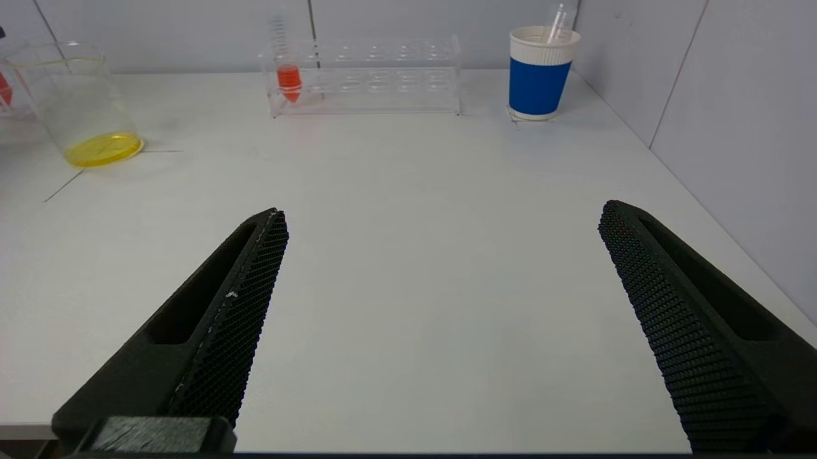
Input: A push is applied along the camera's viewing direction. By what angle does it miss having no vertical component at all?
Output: 39°
